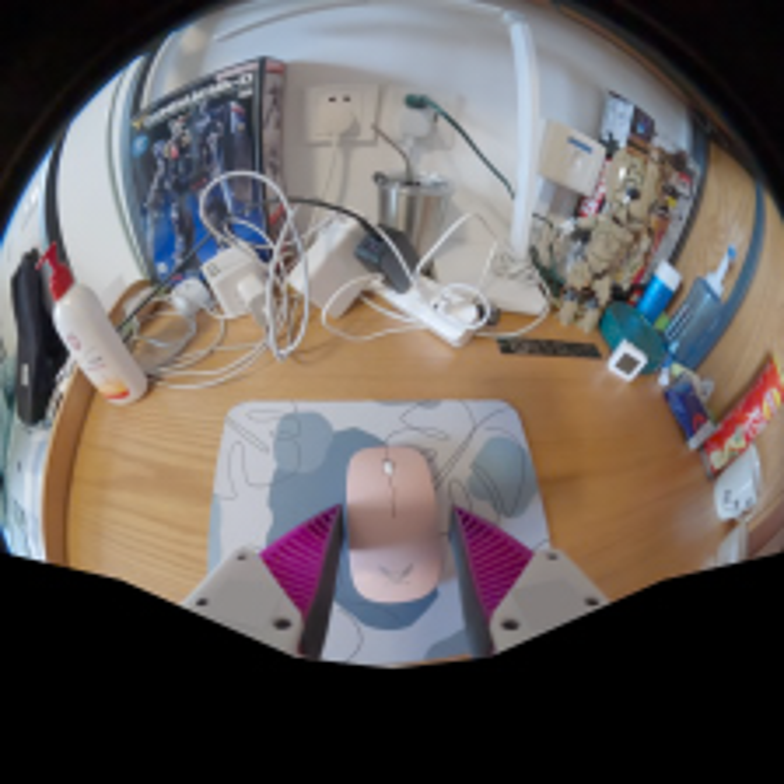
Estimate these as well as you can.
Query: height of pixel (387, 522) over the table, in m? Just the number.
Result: 0.034
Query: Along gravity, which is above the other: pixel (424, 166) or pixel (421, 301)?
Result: pixel (424, 166)
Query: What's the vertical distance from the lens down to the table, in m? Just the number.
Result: 0.225
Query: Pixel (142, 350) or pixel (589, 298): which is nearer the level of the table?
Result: pixel (142, 350)
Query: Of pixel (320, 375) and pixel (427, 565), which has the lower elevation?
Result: pixel (320, 375)
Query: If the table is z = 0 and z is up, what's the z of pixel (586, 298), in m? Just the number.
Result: 0.039
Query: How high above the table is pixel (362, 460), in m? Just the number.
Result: 0.024
